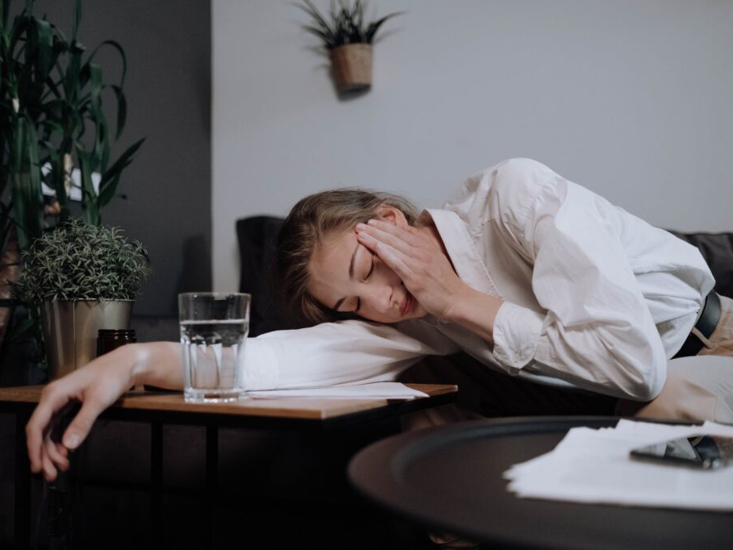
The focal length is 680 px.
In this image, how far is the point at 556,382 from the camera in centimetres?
114

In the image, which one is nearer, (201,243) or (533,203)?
(533,203)

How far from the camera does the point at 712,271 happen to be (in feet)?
5.57

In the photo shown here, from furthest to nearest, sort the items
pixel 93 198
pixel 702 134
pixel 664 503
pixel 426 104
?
pixel 426 104 → pixel 702 134 → pixel 93 198 → pixel 664 503

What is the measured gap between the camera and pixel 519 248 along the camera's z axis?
1180 millimetres

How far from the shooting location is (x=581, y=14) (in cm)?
228

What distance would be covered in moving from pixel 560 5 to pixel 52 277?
6.29ft

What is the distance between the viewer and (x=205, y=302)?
33.3 inches

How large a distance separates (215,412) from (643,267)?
2.65ft

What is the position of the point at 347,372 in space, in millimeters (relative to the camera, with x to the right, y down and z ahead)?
(-32, 163, 1136)

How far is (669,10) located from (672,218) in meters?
0.67

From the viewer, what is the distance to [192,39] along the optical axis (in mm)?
2785

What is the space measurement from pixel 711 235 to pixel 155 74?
1.99 metres

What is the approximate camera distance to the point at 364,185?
2613 millimetres

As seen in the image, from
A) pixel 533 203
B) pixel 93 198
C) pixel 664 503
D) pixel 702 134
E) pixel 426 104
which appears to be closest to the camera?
pixel 664 503

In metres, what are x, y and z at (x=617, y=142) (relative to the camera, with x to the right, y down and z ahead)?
(0.83, -0.44, 2.23)

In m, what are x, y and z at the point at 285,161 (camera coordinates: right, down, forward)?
(-0.33, -0.46, 2.76)

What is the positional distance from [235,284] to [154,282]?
0.41 m

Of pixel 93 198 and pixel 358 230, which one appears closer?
pixel 358 230

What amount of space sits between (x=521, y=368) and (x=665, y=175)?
141 centimetres

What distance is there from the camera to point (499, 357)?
1.04 meters

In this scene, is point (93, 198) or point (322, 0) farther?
point (322, 0)

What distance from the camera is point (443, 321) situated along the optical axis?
1153mm
